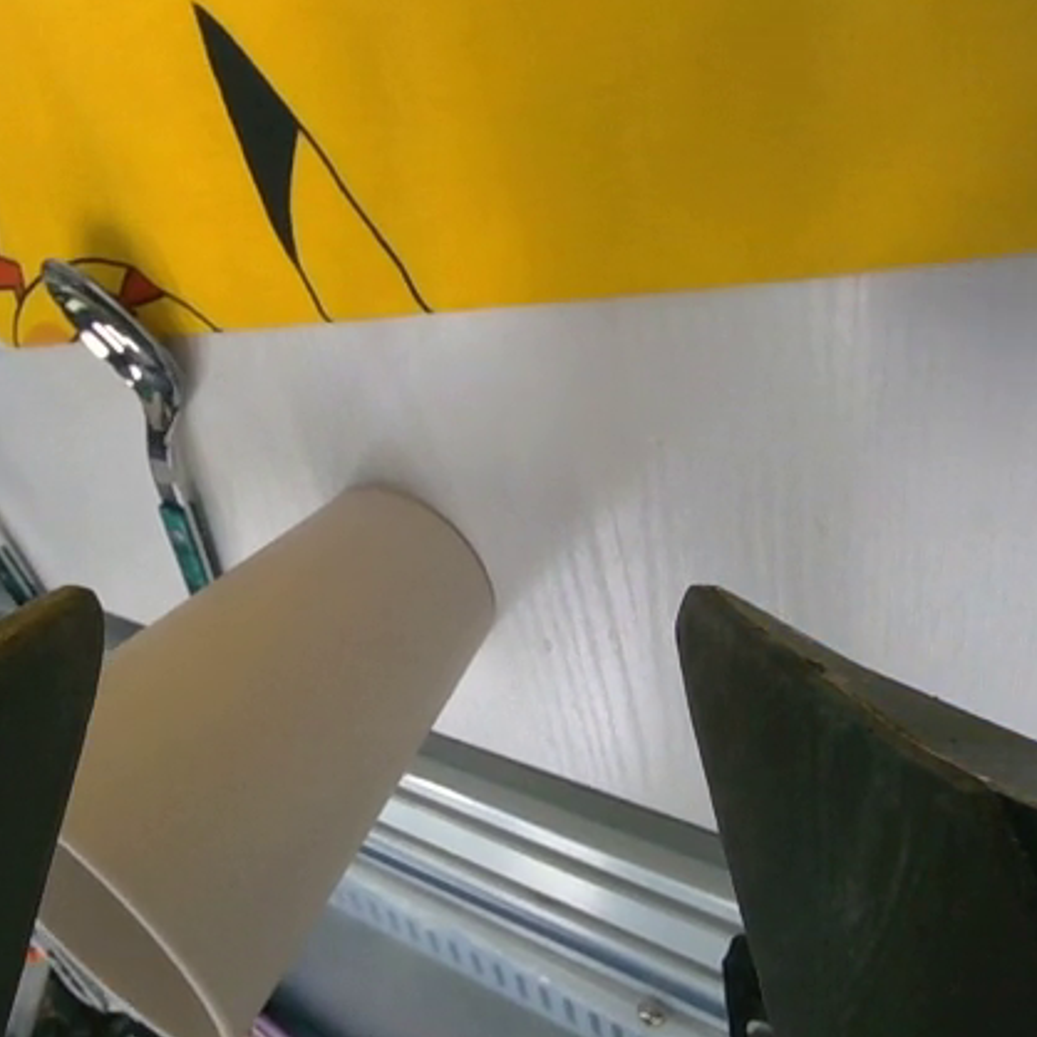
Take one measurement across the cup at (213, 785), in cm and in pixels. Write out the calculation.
True size ≈ 14.3 cm
Edge pixels: (99, 978), (389, 492)
Size in pixels = √((389 − 99)² + (978 − 492)²) = 566 px
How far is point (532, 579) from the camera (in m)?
0.260
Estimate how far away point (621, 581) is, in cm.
24.1
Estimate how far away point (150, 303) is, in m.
0.287
